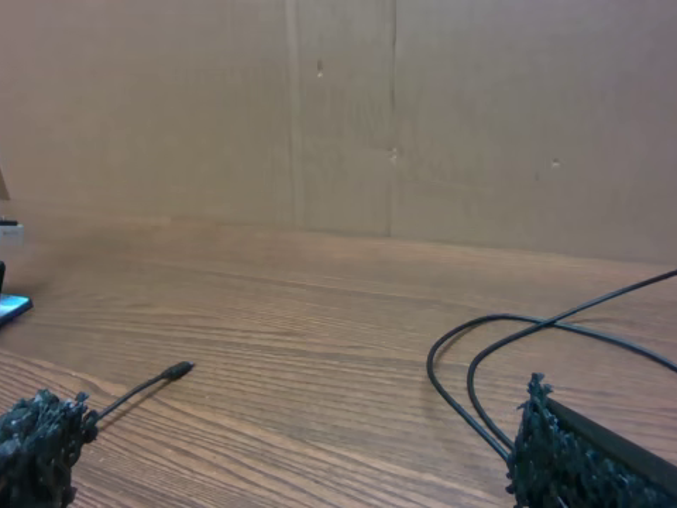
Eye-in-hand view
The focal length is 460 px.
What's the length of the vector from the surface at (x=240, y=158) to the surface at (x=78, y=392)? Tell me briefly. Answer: Best guess: 420 millimetres.
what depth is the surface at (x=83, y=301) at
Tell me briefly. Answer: About 520 millimetres.
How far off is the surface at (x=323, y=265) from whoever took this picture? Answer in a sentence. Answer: It's roughly 586 millimetres from the lens.
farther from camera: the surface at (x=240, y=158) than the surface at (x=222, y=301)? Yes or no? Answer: yes
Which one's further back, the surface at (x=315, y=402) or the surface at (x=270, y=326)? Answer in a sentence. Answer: The surface at (x=270, y=326) is further.
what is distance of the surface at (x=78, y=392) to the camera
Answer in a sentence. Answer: It's about 378 millimetres away.
